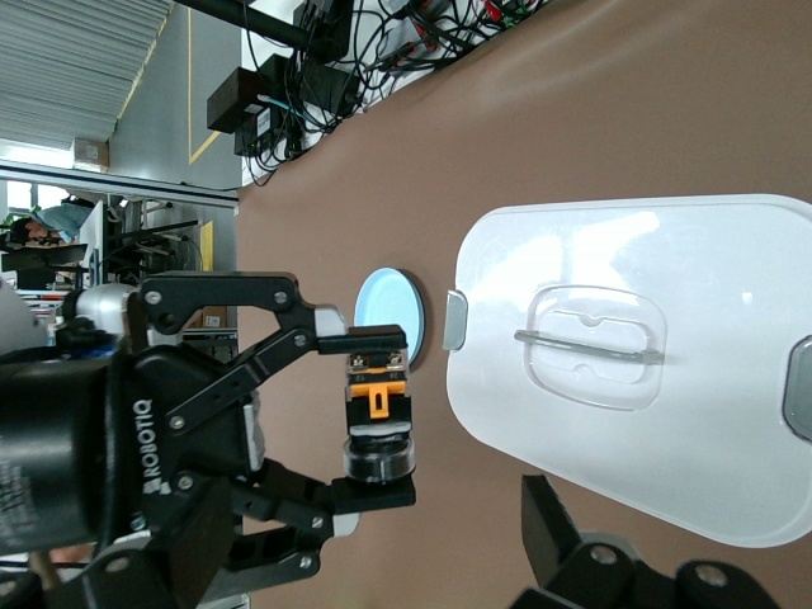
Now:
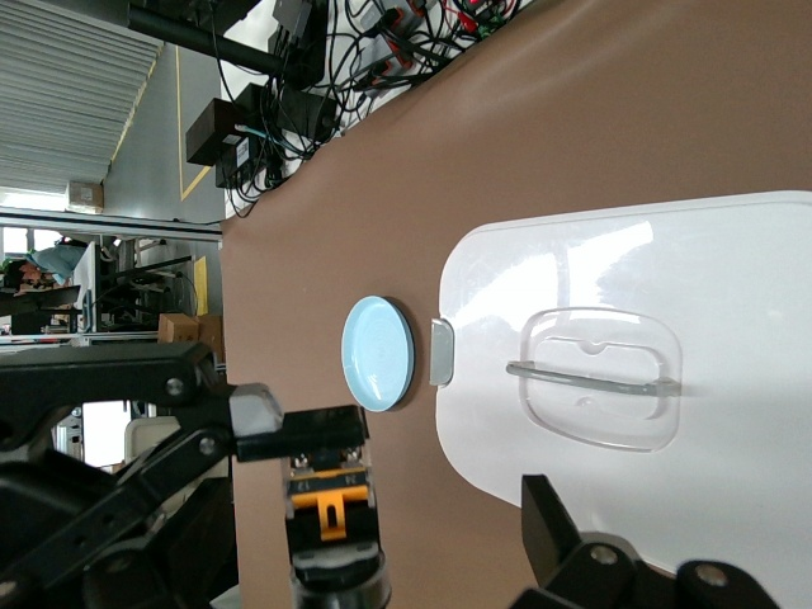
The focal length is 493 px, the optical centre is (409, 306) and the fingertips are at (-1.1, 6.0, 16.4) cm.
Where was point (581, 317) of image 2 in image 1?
[583, 294]
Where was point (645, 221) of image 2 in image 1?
[645, 213]
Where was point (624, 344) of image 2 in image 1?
[619, 319]
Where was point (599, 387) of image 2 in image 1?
[594, 354]
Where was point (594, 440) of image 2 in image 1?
[586, 401]
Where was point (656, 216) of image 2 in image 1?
[655, 209]
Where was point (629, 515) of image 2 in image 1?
[611, 464]
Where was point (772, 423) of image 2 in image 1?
[736, 388]
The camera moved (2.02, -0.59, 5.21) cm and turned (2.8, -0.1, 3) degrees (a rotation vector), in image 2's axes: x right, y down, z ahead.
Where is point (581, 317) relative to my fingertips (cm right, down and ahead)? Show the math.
Same point in image 1: (583, 294)
Lens distortion: small
Corrected for the turn = (583, 294) rotated by (-2.8, 0.1, -3) degrees = (584, 309)
Disparity in y = 309 - 317 = -8 px, too small to triangulate
Depth ~ 35.8 cm
Right of the camera = (x - centre x) * depth / focal length = (581 - 409) * 35.8 / 493 = 12.5 cm
Down from the camera = (y - centre y) * depth / focal length = (317 - 306) * 35.8 / 493 = 0.8 cm
From the fingertips = (right, down, depth) - fingertips = (12.5, 0.8, 35.8) - (-1.1, 6.0, 16.4) = (13.6, -5.2, 19.4) cm
Between the fingers? no
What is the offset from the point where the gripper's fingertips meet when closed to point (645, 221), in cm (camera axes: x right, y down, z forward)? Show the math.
Same point in image 1: (645, 213)
Lens distortion: small
Corrected for the turn = (645, 213) rotated by (-2.8, 0.1, -3) degrees = (640, 226)
Disparity in x = 640 - 645 = -5 px, too small to triangulate
Depth ~ 32.1 cm
Right of the camera = (x - centre x) * depth / focal length = (645 - 409) * 32.1 / 493 = 15.4 cm
Down from the camera = (y - centre y) * depth / focal length = (221 - 306) * 32.1 / 493 = -5.5 cm
From the fingertips = (right, down, depth) - fingertips = (15.4, -5.5, 32.1) - (-1.1, 6.0, 16.4) = (16.5, -11.5, 15.7) cm
Between the fingers? no
